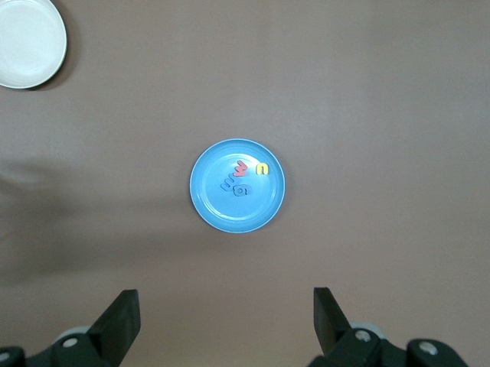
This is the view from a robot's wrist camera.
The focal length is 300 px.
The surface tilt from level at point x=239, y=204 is 1 deg.
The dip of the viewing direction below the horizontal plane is 85 deg.
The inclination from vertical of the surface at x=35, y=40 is 89 deg.
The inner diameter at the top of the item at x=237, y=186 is 185mm.
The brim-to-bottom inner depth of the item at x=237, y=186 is 18mm.
